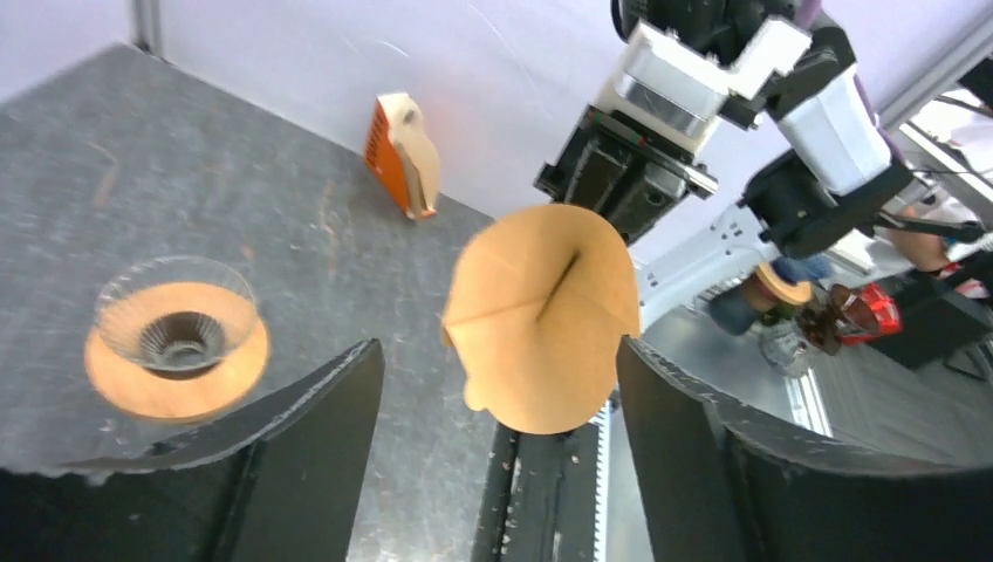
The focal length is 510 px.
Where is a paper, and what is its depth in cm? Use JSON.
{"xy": [539, 315], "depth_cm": 26.6}
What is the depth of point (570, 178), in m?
0.29
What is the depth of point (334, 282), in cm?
65.8
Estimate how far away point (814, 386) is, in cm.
97.1
